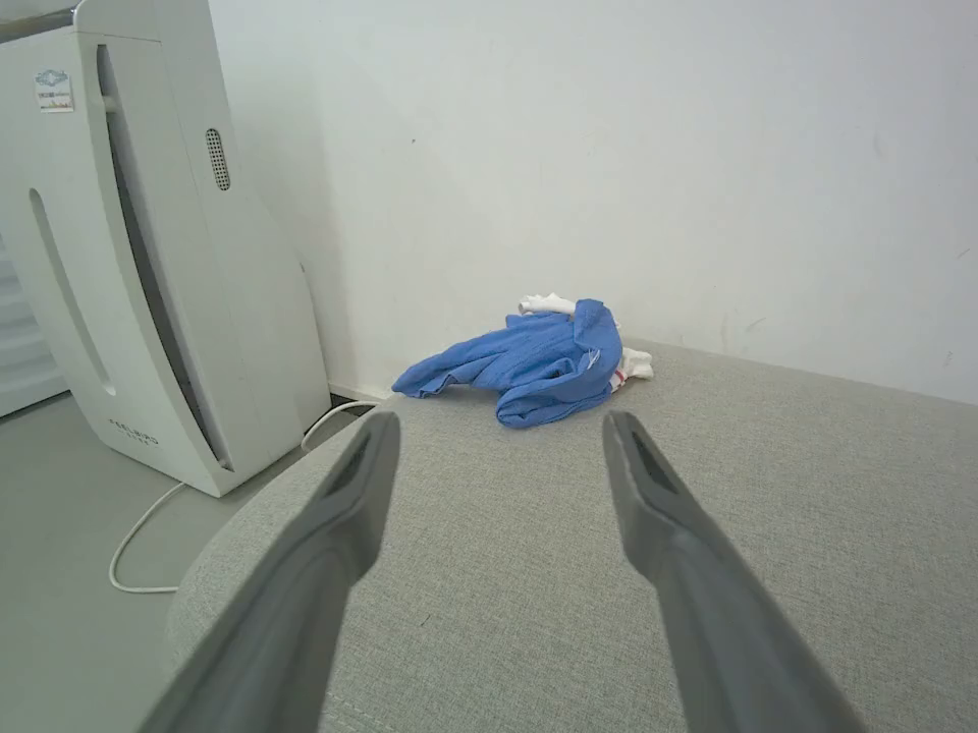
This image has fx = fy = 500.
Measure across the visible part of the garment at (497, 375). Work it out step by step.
Real size ≈ 21.4 cm
Edges: (407, 395), (621, 348)
Size in the image = √((621 - 407)² + (395 - 348)²) = 219 px
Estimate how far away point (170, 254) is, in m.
0.720
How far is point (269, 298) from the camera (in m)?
0.929
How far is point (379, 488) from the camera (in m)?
0.090
